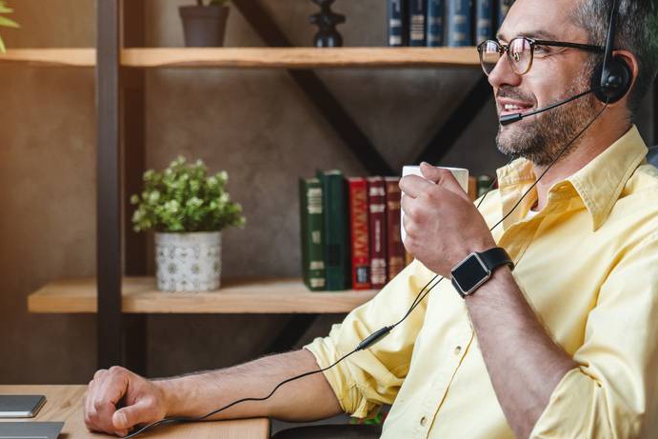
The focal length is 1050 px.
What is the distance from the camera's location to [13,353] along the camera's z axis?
2.53 metres

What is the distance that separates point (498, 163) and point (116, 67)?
938mm

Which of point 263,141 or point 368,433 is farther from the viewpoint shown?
point 263,141

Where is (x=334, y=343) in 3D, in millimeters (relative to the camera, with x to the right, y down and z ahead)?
(10, 200, 1695)

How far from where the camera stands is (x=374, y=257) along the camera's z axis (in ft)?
7.30

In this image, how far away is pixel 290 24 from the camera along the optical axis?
248 centimetres

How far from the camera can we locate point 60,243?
251cm

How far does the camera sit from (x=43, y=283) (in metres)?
2.51

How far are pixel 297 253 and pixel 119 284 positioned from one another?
0.53m

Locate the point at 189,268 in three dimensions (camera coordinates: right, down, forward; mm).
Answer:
(-289, 101, 2198)

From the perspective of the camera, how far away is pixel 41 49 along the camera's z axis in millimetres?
2198

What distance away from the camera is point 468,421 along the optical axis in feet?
4.61

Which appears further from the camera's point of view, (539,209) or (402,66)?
(402,66)

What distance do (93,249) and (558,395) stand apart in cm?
158

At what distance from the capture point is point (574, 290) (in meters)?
1.36

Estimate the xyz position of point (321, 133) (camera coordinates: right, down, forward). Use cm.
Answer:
(-2, -21, 251)

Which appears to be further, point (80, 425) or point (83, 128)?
point (83, 128)

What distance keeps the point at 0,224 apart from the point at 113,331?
1.79 feet

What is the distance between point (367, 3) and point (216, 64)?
479 millimetres

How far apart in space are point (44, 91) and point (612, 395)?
1.72m

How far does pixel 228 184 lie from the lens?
252cm
